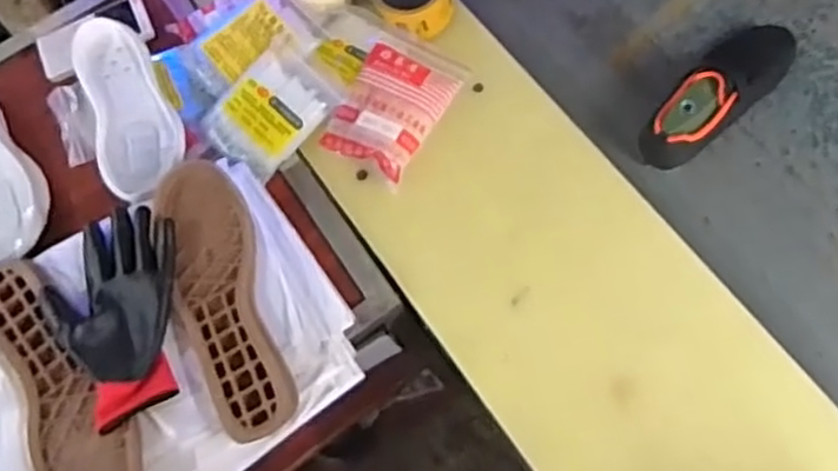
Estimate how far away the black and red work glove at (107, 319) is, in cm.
72.4
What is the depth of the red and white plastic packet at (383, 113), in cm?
86.5
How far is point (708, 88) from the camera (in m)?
0.850
